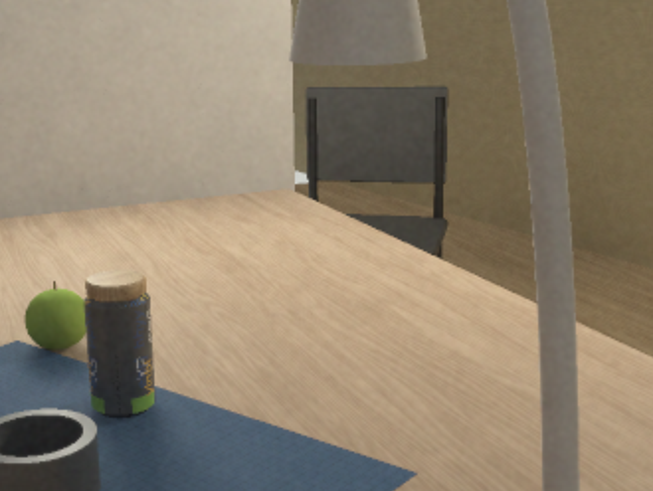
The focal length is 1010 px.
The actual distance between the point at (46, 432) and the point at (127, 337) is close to 4.7 inches.
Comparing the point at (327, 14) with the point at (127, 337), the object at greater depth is the point at (127, 337).
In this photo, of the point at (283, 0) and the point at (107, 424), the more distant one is the point at (283, 0).
